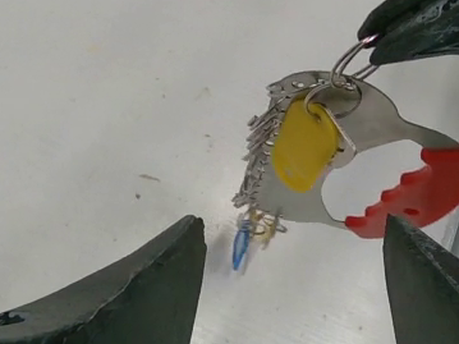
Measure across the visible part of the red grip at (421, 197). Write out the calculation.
Physical span: about 2.1 cm
Edges: (401, 175), (440, 218)
Span in the image = sqrt((440 - 401)^2 + (218 - 175)^2) = 58 px
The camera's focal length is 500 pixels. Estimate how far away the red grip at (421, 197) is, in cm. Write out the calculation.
Distance = focal length * physical span / span in the image = 500 * 2.1 / 58 = 18.1 cm
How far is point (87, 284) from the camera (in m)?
0.092
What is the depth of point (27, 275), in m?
0.321
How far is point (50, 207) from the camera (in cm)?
34.2
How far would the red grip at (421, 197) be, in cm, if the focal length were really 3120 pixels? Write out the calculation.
Distance = focal length * physical span / span in the image = 3120 * 2.1 / 58 = 113.0 cm
